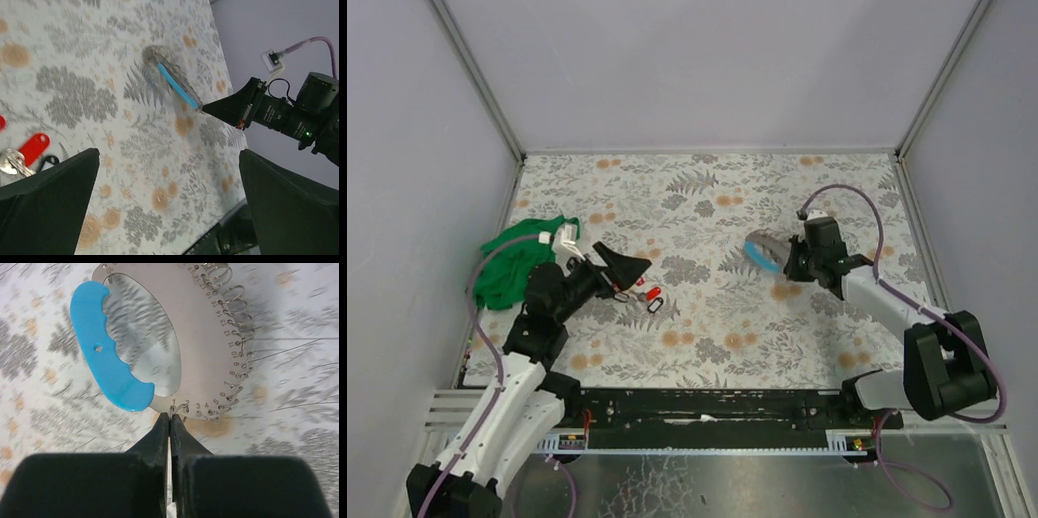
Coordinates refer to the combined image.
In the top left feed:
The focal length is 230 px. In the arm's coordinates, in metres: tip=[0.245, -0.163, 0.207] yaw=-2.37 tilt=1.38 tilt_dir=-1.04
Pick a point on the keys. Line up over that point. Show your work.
Keys: at (15, 155)
Spot straight below the gripper: (31, 180)
Gap right in the picture ≈ -0.023 m
Gap up in the picture ≈ 0.024 m
Picture right, in the arm's axes = (cos(yaw), sin(yaw)) = (cos(-2.37), sin(-2.37)) = (-0.717, -0.697)
Picture up, in the arm's axes = (-sin(yaw), cos(yaw)) = (0.697, -0.717)
Move = gap right × picture right + gap up × picture up = -0.023 × (-0.717, -0.697) + 0.024 × (0.697, -0.717) = (0.033, -0.001) m
Target = tip + move = (0.245, -0.163) + (0.033, -0.001) = (0.278, -0.164) m
Distance to move = √(0.033² + (-0.001)²) = 0.033 m
Lined up already (within 0.02 m)? 0.033 ≥ 0.02, so no
